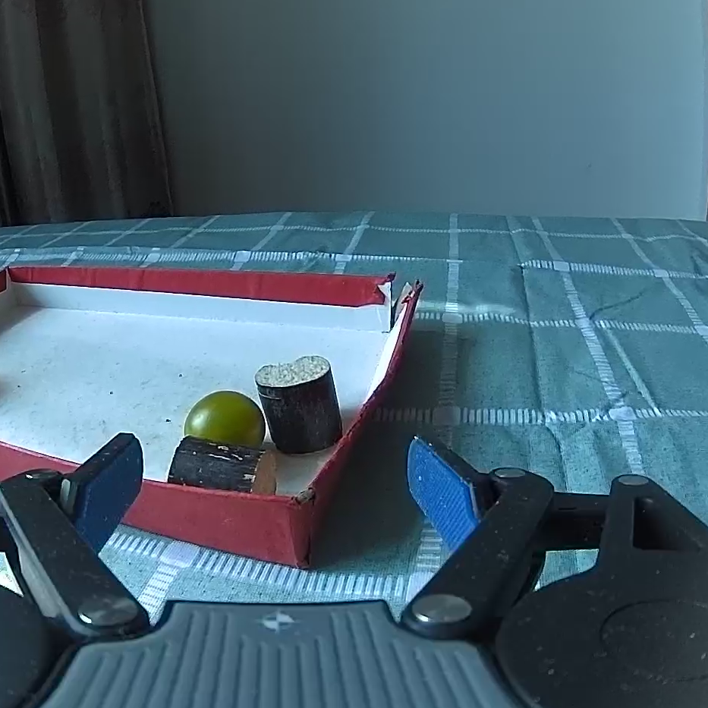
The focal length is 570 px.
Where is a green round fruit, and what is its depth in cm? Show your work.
Position in the image: (224, 417)
Edge pixels: (186, 413), (263, 422)
Span in pixels = √((263 - 186)² + (422 - 413)²) = 78 px
Physical span ≈ 3.2 cm
Distance = focal length × physical span / span in pixels = 570 × 3.2 / 78 = 23.4 cm
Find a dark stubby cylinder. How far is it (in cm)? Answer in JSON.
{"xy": [300, 407], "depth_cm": 23.8}
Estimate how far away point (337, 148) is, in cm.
115.9
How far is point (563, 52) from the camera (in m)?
0.842
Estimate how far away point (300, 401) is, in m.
0.238
